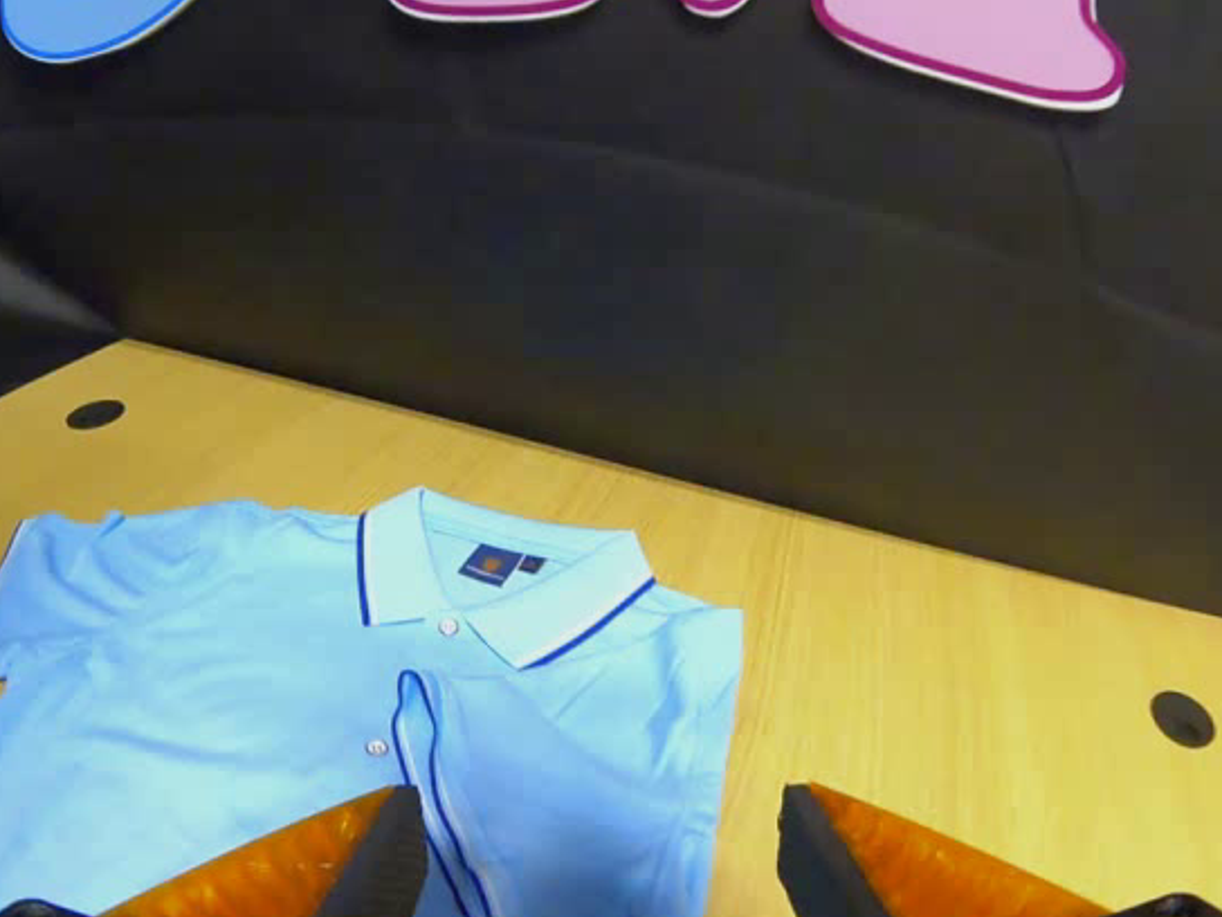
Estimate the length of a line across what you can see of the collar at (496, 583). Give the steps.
Physical size ≈ 14.9 cm
Opposite edges: (360, 555), (624, 610)
Size in the image = sqrt((624 - 360)^2 + (610 - 555)^2) = 270 px
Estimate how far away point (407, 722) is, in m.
0.28
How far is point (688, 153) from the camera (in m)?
0.31
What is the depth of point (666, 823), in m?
0.25
